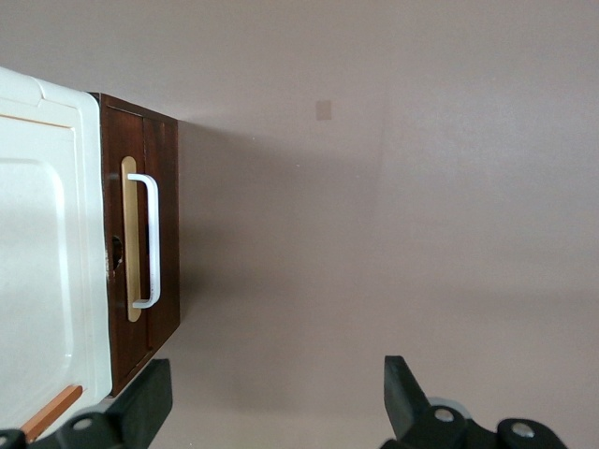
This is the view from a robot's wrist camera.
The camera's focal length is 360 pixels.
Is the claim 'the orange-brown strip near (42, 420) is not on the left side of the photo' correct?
No
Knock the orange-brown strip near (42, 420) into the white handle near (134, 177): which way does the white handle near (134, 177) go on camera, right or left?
Right
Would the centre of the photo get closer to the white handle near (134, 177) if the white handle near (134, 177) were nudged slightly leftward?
No
